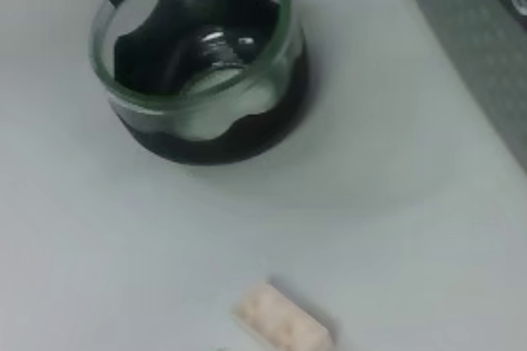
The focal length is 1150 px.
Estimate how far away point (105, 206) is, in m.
0.428
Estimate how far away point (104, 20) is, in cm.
41.9
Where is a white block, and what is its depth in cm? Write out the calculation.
Pixel: (281, 325)
Endpoints: (267, 347), (300, 307)
Size in the image = sqrt((300 - 267)^2 + (347 - 307)^2) = 52 px
Real size ≈ 1.6 cm
Distance from the camera = focal length * real size / size in the image = 1150 * 1.6 / 52 = 35.4 cm
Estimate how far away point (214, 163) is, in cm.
41.2
